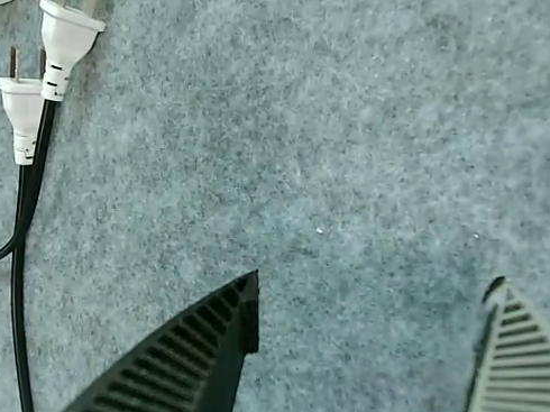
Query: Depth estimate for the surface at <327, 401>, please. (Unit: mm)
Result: 153 millimeters.
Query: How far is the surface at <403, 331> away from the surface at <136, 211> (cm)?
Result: ~11 centimeters
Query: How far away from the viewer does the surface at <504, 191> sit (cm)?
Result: That's 12 centimeters.
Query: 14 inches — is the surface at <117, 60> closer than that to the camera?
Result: Yes.
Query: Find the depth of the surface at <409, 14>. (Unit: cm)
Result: The camera is 13 centimeters from the surface at <409, 14>.
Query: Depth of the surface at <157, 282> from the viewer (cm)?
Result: Looks like 19 centimeters.
